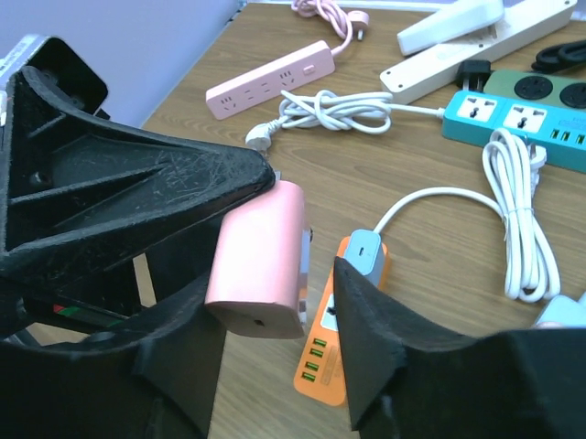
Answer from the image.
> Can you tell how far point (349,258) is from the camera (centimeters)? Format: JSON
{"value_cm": 31.8}
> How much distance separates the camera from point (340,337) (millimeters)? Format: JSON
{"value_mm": 129}
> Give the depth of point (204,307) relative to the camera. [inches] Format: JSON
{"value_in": 4.2}
